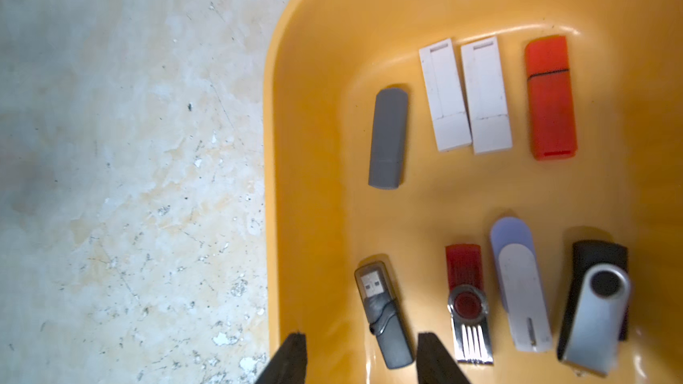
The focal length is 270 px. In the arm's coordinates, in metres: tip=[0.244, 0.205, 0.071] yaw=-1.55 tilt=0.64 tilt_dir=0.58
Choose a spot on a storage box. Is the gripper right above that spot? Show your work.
Storage box: at (284, 168)
Going straight down, the gripper lands at: (390, 300)
Gap right in the image ≈ -0.037 m
Gap up in the image ≈ 0.063 m
Image right, in the arm's axes = (cos(yaw), sin(yaw)) = (cos(-1.55), sin(-1.55)) = (0.021, -1.000)
Image up, in the arm's axes = (-sin(yaw), cos(yaw)) = (1.000, 0.021)
Move = gap right × image right + gap up × image up = -0.037 × (0.021, -1.000) + 0.063 × (1.000, 0.021) = (0.062, 0.038) m
Goal = tip + move = (0.244, 0.205) + (0.062, 0.038) = (0.306, 0.243) m
Distance to move = √(0.062² + 0.038²) = 0.073 m
Lined up (within 0.02 m)? 0.073 ≥ 0.02, so no
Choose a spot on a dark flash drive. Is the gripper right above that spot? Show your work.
Dark flash drive: at (384, 313)
Going straight down, the gripper lands at: (390, 300)
Gap right in the image ≈ -0.003 m
Gap up in the image ≈ -0.007 m
Image right, in the arm's axes = (cos(yaw), sin(yaw)) = (cos(-1.55), sin(-1.55)) = (0.021, -1.000)
Image up, in the arm's axes = (-sin(yaw), cos(yaw)) = (1.000, 0.021)
Move = gap right × image right + gap up × image up = -0.003 × (0.021, -1.000) + (-0.007) × (1.000, 0.021) = (-0.007, 0.003) m
Goal = tip + move = (0.244, 0.205) + (-0.007, 0.003) = (0.237, 0.208) m
Distance to move = √((-0.007)² + 0.003²) = 0.008 m
Lined up (within 0.02 m)? 0.008 < 0.02, so yes
